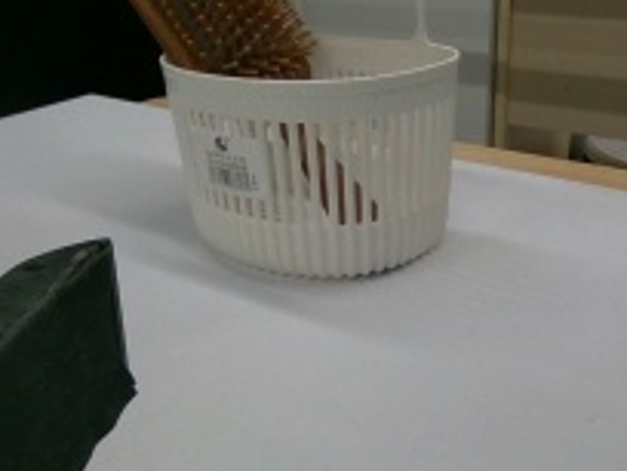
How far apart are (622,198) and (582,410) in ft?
0.70

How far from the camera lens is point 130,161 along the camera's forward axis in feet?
1.72

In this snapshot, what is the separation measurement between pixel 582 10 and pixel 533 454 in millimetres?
1336

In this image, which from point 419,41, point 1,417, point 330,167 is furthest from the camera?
point 419,41

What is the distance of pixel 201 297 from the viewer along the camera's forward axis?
0.33m

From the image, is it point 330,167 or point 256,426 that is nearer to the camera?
point 256,426

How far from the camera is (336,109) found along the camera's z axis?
0.29 m

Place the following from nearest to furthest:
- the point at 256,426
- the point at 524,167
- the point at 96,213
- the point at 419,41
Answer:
the point at 256,426
the point at 419,41
the point at 96,213
the point at 524,167

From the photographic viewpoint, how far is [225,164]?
32.4cm

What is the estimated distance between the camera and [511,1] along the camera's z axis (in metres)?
1.42

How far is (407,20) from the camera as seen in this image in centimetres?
157.1

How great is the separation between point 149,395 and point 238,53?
184 millimetres

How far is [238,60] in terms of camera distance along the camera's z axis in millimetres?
358

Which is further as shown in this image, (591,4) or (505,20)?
(505,20)

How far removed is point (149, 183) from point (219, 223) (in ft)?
0.50

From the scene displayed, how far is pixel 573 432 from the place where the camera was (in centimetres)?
22.6

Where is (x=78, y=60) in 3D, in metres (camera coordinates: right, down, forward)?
(-0.451, -0.340, 1.328)

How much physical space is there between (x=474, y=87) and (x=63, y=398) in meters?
1.55

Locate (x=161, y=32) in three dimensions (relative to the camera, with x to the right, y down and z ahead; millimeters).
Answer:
(-80, -108, 362)

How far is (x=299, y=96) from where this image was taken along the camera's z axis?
0.29 m

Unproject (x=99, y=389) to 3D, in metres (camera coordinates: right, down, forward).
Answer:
(-0.026, 0.019, 0.086)

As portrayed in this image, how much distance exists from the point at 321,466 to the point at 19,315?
168 mm

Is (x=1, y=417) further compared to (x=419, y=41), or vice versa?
(x=419, y=41)
